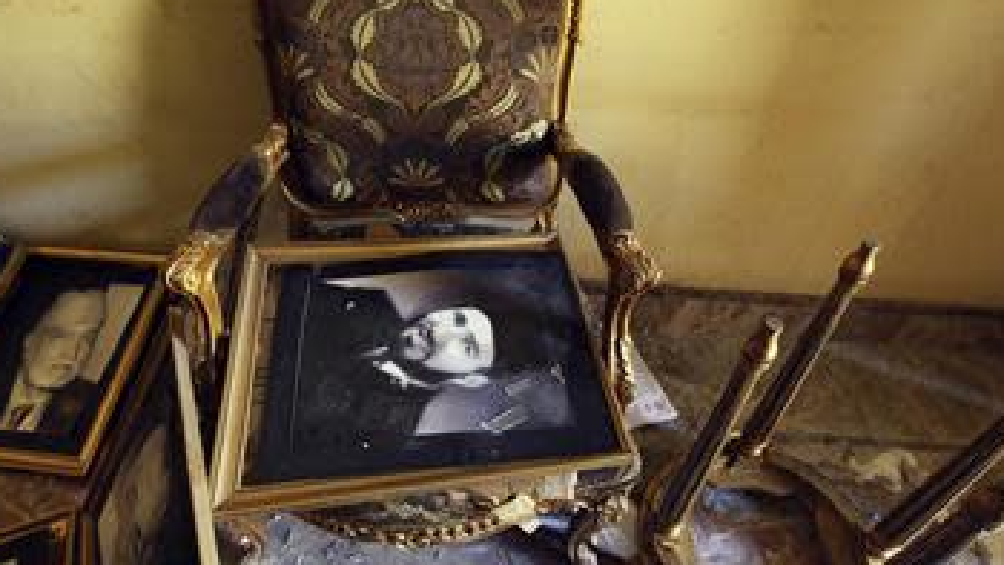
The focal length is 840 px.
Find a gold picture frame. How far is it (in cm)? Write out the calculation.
Pixel: (385, 471)
Edge pixels: (222, 391), (603, 371)
Apparent span = √((603 - 222)² + (391 - 371)²) = 382 px
Actual span ≈ 52.8 cm
Depth = focal length · actual span / apparent span = 840 · 52.8 / 382 = 116.1 cm
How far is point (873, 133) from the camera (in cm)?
157.1
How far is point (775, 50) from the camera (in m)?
1.469
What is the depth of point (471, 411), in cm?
115.5
